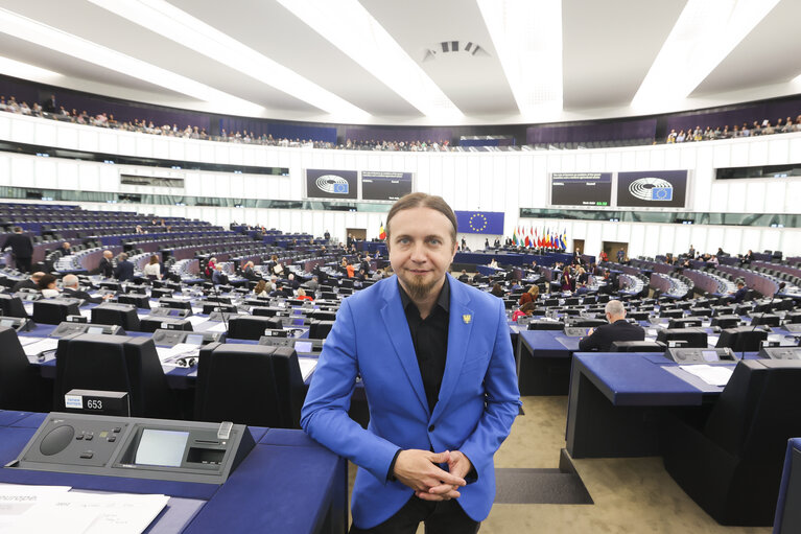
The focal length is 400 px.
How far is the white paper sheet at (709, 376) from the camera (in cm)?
262.7
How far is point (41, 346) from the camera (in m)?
3.008
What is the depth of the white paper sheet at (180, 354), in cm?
317.6
